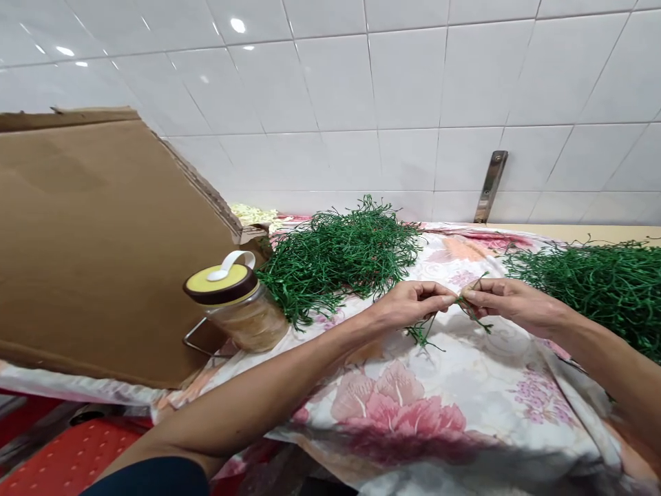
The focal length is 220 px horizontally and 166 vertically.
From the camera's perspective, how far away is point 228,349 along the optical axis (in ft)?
1.360

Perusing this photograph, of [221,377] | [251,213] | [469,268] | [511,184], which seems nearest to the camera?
[221,377]

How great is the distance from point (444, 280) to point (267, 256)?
1.216 feet

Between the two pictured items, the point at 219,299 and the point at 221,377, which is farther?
the point at 221,377

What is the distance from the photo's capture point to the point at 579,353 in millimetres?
178

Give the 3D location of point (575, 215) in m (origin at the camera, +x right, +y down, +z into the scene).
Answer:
(0.705, -0.127, 0.475)

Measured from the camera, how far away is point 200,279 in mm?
301

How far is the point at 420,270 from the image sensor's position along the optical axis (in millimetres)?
451

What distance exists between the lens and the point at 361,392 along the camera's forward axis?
287 millimetres

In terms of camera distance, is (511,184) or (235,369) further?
(511,184)

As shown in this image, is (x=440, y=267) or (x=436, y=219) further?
(x=436, y=219)

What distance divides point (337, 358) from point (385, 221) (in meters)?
0.416

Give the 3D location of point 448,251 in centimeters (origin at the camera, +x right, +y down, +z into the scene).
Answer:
(28.1, 1.3, 48.6)

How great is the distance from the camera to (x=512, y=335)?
279 mm

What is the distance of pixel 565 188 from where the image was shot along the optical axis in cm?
44.2

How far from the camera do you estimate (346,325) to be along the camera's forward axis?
280mm

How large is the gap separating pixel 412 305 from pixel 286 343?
229mm

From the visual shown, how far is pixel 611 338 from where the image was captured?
0.514 ft

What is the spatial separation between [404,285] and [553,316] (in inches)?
7.01

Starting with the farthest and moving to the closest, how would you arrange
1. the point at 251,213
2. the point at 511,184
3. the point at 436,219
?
the point at 251,213
the point at 436,219
the point at 511,184

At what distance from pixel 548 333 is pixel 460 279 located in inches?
8.19

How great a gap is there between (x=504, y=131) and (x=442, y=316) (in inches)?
21.70

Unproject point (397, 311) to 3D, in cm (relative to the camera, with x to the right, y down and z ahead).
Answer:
(8.0, 10.2, 25.7)
